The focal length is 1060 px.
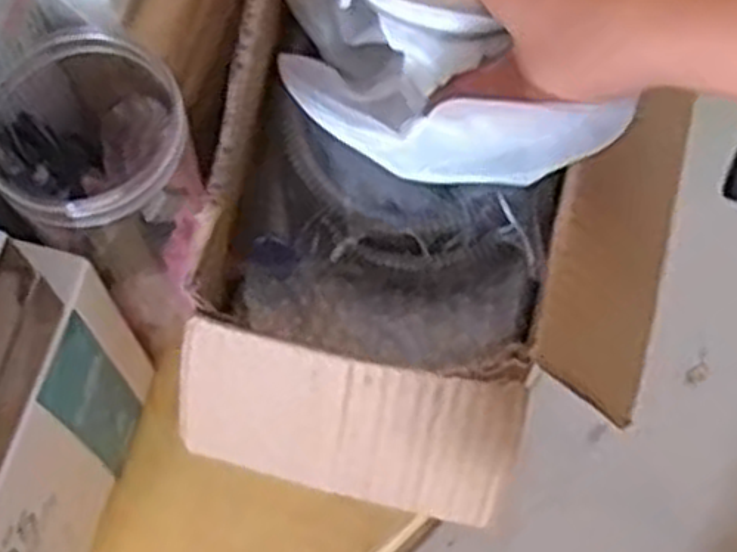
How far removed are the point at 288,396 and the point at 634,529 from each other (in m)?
0.272

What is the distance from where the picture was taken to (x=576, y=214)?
395 millimetres

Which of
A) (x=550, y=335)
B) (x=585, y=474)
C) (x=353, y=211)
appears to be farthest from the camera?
(x=585, y=474)

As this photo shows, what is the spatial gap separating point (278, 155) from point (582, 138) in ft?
0.411

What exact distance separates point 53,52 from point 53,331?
0.095m

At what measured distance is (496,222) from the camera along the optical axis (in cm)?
41.0

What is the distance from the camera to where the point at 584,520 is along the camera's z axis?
573mm

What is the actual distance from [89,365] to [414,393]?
0.118m

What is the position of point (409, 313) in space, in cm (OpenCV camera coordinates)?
(1.6, 1.5, 43.0)

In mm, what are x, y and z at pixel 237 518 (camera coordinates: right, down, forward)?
(-56, 102, 443)

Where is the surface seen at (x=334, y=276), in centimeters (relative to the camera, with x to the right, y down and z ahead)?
(-1.5, 0.0, 44.5)

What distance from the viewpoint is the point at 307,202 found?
0.433 meters

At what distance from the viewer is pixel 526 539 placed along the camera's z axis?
0.565 meters

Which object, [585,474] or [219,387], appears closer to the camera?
[219,387]

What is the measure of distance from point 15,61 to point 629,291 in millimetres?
241

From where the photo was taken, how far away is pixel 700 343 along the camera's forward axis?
600 mm

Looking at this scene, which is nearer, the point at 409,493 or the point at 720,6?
the point at 720,6

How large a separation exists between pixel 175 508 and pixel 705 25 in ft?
0.912

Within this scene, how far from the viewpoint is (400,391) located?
37.0 centimetres

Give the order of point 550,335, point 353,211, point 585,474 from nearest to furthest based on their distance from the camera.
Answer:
point 550,335
point 353,211
point 585,474

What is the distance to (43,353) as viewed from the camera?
336mm

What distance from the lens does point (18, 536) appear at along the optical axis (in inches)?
13.61

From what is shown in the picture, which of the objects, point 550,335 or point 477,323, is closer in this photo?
point 550,335
